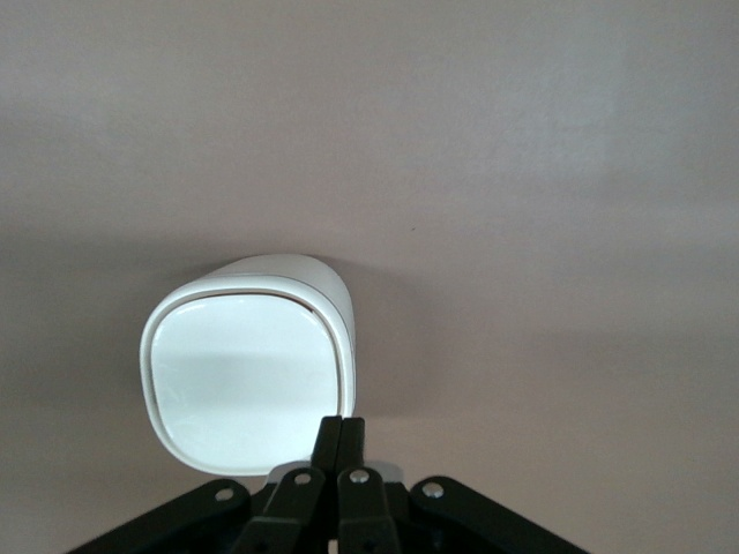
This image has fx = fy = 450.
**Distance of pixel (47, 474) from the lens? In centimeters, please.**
I'd say 43.0 cm.

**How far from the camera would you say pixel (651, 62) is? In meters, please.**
Around 0.353 m.

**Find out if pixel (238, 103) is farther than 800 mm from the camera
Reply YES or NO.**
NO

